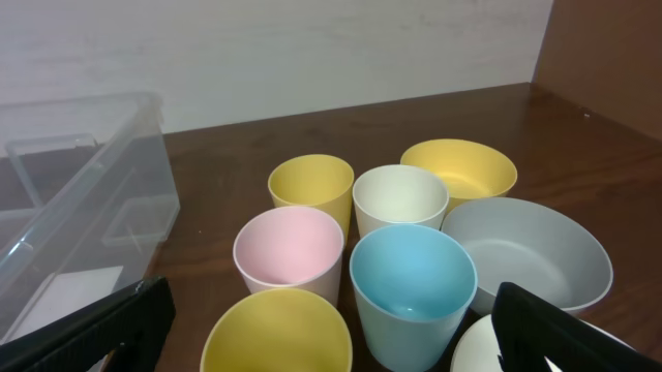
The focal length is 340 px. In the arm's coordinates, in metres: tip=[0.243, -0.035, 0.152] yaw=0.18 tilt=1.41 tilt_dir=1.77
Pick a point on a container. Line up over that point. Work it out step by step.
Container: at (90, 202)
Where the gripper would land: below the image
Gap right in the image ≈ -0.178 m
Gap up in the image ≈ 0.130 m
Image right, in the arm's axes = (cos(yaw), sin(yaw)) = (cos(0.18), sin(0.18)) = (0.984, 0.179)
Image up, in the arm's axes = (-sin(yaw), cos(yaw)) = (-0.179, 0.984)
Move = gap right × image right + gap up × image up = -0.178 × (0.984, 0.179) + 0.130 × (-0.179, 0.984) = (-0.198, 0.096) m
Goal = tip + move = (0.243, -0.035) + (-0.198, 0.096) = (0.045, 0.061) m
Length of the move = √((-0.198)² + 0.096²) = 0.220 m
Lined up to begin with (within 0.02 m)? 0.220 ≥ 0.02, so no
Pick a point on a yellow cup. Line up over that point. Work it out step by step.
Yellow cup: at (281, 332)
Where the gripper would land: below the image
Gap right in the image ≈ -0.042 m
Gap up in the image ≈ 0.064 m
Image right, in the arm's axes = (cos(yaw), sin(yaw)) = (cos(0.18), sin(0.18)) = (0.984, 0.179)
Image up, in the arm's axes = (-sin(yaw), cos(yaw)) = (-0.179, 0.984)
Move = gap right × image right + gap up × image up = -0.042 × (0.984, 0.179) + 0.064 × (-0.179, 0.984) = (-0.053, 0.055) m
Goal = tip + move = (0.243, -0.035) + (-0.053, 0.055) = (0.190, 0.020) m
Length of the move = √((-0.053)² + 0.055²) = 0.076 m
Lined up to begin with (within 0.02 m)? 0.076 ≥ 0.02, so no
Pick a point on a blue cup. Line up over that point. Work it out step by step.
Blue cup: at (412, 269)
Where the gripper would land: below the image
Gap right in the image ≈ 0.049 m
Gap up in the image ≈ 0.115 m
Image right, in the arm's axes = (cos(yaw), sin(yaw)) = (cos(0.18), sin(0.18)) = (0.984, 0.179)
Image up, in the arm's axes = (-sin(yaw), cos(yaw)) = (-0.179, 0.984)
Move = gap right × image right + gap up × image up = 0.049 × (0.984, 0.179) + 0.115 × (-0.179, 0.984) = (0.028, 0.122) m
Goal = tip + move = (0.243, -0.035) + (0.028, 0.122) = (0.271, 0.087) m
Length of the move = √(0.028² + 0.122²) = 0.125 m
Lined up to begin with (within 0.02 m)? 0.125 ≥ 0.02, so no
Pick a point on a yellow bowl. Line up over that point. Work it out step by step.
Yellow bowl: at (311, 181)
Where the gripper would land: below the image
Gap right in the image ≈ -0.030 m
Gap up in the image ≈ 0.220 m
Image right, in the arm's axes = (cos(yaw), sin(yaw)) = (cos(0.18), sin(0.18)) = (0.984, 0.179)
Image up, in the arm's axes = (-sin(yaw), cos(yaw)) = (-0.179, 0.984)
Move = gap right × image right + gap up × image up = -0.030 × (0.984, 0.179) + 0.220 × (-0.179, 0.984) = (-0.069, 0.211) m
Goal = tip + move = (0.243, -0.035) + (-0.069, 0.211) = (0.174, 0.176) m
Length of the move = √((-0.069)² + 0.211²) = 0.222 m
Lined up to begin with (within 0.02 m)? 0.222 ≥ 0.02, so no
